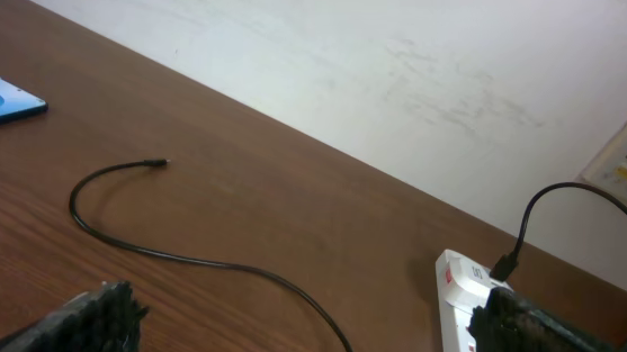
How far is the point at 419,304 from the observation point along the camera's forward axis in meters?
0.39

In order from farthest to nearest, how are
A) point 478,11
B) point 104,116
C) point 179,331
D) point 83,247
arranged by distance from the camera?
point 478,11
point 104,116
point 83,247
point 179,331

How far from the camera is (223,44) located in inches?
24.00

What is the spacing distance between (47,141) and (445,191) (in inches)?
22.54

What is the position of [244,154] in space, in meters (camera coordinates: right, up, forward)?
(-0.094, 0.030, 0.503)

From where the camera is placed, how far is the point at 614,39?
19.46 inches

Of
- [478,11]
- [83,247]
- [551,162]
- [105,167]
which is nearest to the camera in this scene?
[83,247]

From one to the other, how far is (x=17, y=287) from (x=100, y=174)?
0.14 meters

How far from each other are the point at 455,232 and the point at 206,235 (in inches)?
15.42

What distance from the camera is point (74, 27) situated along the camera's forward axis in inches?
24.74

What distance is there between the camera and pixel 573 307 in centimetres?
52.4

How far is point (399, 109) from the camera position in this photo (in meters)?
0.60

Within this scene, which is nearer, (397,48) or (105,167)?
(105,167)

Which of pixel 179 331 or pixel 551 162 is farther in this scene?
pixel 551 162

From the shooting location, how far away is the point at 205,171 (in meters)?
0.43

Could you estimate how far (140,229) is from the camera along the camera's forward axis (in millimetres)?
322

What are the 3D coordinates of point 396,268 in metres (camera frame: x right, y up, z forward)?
(0.097, -0.108, 0.430)

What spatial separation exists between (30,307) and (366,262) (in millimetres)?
302

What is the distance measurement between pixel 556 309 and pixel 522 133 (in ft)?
0.85

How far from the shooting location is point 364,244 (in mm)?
441

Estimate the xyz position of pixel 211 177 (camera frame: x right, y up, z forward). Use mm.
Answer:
(-120, -1, 429)

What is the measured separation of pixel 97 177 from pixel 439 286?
0.37 metres
